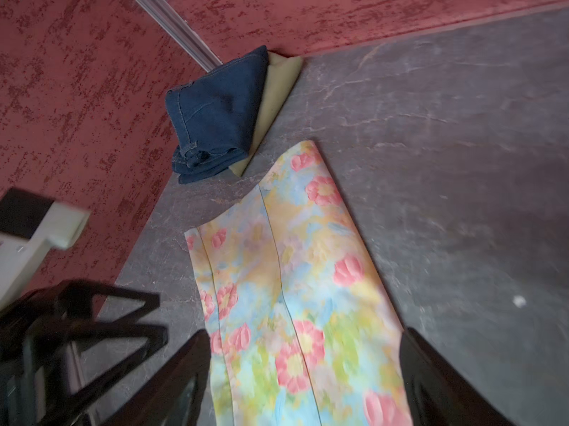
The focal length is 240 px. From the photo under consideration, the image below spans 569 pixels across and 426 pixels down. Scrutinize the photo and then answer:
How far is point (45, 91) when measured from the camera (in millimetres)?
486

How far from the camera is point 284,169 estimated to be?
35.2 centimetres

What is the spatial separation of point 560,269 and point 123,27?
788mm

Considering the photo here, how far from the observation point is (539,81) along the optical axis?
21.1cm

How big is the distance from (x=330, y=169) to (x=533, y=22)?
0.851ft

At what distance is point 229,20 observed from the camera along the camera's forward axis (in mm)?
512

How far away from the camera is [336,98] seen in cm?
36.8

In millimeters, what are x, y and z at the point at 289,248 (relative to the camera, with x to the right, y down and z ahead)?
(7, 41, 304)

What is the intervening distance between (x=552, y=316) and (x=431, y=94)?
23.4cm

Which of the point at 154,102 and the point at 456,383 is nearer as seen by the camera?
the point at 456,383

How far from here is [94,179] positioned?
1.867 feet

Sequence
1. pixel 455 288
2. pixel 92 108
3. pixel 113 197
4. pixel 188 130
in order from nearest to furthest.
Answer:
pixel 455 288
pixel 188 130
pixel 92 108
pixel 113 197

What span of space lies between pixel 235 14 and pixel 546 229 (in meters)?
0.585

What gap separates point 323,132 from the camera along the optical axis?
1.187 ft

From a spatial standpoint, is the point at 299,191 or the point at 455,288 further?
the point at 299,191

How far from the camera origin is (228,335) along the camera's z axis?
316mm

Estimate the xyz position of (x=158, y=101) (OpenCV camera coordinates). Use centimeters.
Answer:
(-31.2, -26.1, 61.9)

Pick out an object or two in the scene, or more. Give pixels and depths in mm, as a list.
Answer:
- floral skirt (297, 276): 277 mm
- denim skirt (215, 110): 434 mm
